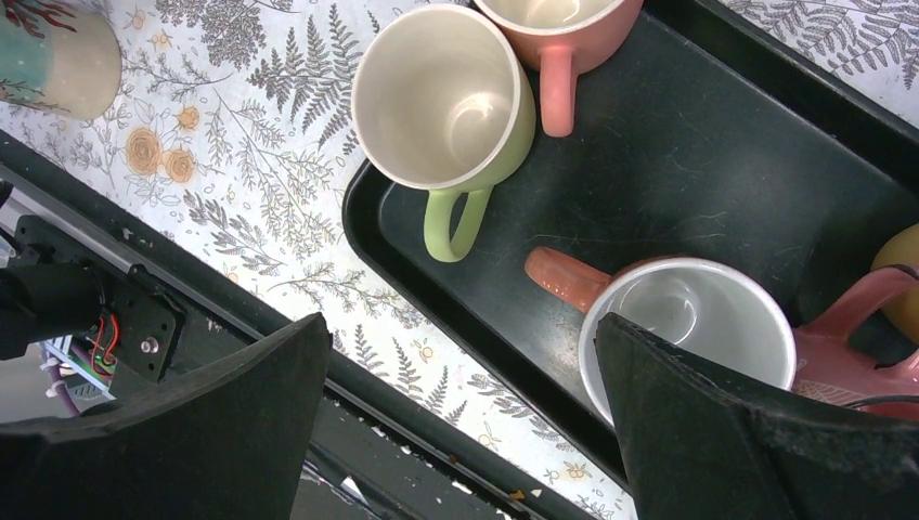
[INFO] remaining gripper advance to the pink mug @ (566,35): 11.6 cm
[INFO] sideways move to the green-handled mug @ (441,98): 1.3 cm left
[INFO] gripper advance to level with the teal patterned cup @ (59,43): 26.7 cm
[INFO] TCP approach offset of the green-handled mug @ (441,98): 18.0 cm
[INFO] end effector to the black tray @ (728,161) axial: 13.7 cm
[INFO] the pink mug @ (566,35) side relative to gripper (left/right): Right
